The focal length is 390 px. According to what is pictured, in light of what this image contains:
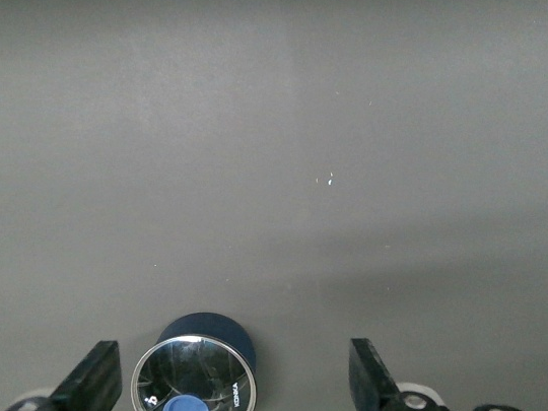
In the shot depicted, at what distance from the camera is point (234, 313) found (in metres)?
0.59

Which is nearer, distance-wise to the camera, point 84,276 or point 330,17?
point 330,17

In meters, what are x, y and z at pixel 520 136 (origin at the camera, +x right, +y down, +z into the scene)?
(0.342, -0.096, 0.557)

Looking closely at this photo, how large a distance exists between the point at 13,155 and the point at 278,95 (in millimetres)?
393

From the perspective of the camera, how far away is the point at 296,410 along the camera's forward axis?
61.9cm

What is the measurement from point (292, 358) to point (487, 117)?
0.45 meters

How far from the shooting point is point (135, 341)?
0.60 m

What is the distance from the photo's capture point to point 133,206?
22.44 inches

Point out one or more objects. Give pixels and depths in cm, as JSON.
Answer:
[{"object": "small dark pot", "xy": [199, 384], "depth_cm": 52.5}]

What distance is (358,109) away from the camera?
551mm

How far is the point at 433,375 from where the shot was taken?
611mm

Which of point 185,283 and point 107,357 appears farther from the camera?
point 185,283

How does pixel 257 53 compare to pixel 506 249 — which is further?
pixel 506 249

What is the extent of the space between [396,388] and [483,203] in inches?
20.86

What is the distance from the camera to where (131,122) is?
1.812ft

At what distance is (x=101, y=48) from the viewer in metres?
0.54

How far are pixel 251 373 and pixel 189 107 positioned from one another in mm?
375

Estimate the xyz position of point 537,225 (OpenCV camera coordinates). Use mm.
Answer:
(380, 30, 576)
